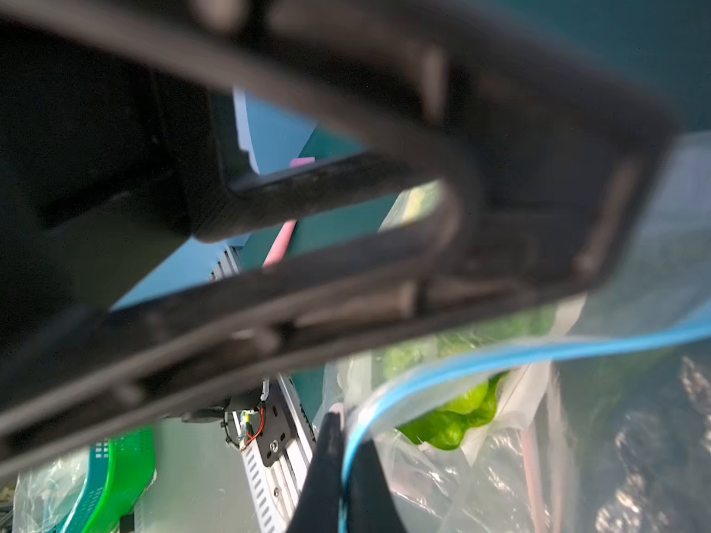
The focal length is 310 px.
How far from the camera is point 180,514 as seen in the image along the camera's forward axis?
542 millimetres

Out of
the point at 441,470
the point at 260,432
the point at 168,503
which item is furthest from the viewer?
the point at 168,503

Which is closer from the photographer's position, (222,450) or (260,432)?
(260,432)

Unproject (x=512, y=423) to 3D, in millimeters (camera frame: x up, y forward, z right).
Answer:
(-120, 272, 127)

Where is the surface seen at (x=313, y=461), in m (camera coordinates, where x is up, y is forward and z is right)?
(-0.043, 0.075, -0.010)

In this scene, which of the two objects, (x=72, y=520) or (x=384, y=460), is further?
(x=72, y=520)

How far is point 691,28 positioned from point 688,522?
1.116 ft

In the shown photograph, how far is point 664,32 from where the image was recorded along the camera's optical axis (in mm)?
281

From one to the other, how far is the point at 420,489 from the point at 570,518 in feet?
0.38

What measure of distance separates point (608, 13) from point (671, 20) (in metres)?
0.05

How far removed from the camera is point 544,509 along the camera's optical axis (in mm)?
253

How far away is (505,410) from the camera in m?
0.28

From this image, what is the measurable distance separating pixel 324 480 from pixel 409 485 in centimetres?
29.1

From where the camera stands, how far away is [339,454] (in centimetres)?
7.7

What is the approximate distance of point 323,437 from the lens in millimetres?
81

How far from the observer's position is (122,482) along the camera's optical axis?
57.1 centimetres

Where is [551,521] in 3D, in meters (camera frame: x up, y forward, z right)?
(-0.175, 0.250, 0.143)

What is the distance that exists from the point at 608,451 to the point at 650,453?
21mm

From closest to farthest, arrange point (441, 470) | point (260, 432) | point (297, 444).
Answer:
point (441, 470)
point (297, 444)
point (260, 432)

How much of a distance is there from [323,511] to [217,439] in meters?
0.57

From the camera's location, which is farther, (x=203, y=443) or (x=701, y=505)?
(x=203, y=443)

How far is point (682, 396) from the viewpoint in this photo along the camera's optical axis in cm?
22.6

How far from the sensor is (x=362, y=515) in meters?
0.06
